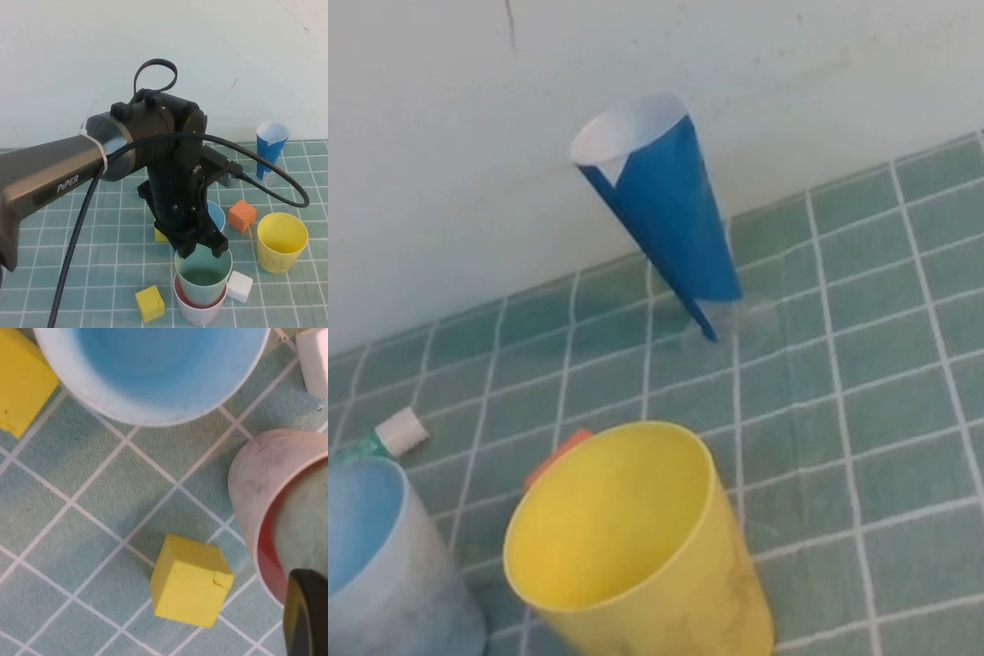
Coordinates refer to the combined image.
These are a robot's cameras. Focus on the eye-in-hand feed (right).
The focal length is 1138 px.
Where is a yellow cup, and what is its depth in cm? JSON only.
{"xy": [638, 557], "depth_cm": 42.5}
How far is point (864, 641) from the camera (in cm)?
39.4
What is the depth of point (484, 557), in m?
0.51
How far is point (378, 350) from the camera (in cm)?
68.0
